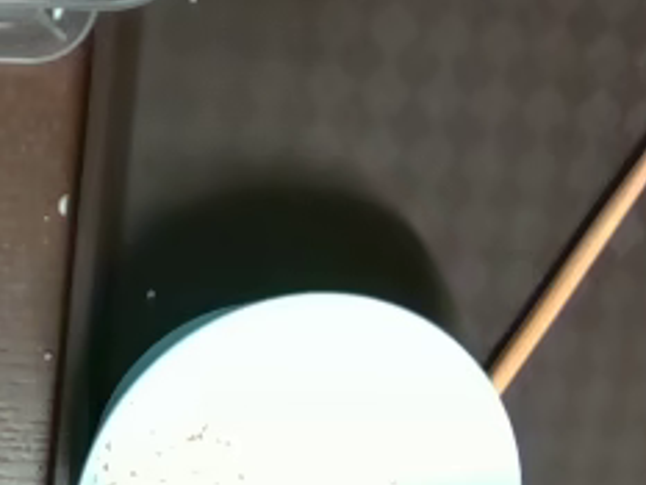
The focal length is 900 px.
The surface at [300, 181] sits 10.5 inches from the camera.
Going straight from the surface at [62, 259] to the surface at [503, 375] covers 5.7 inches.
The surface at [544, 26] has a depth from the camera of 11.5 inches.
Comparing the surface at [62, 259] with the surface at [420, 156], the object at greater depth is the surface at [420, 156].
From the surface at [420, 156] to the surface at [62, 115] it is 4.2 inches.
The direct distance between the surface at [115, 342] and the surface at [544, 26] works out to 6.2 inches.
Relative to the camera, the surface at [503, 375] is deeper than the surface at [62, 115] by 2.4 inches.
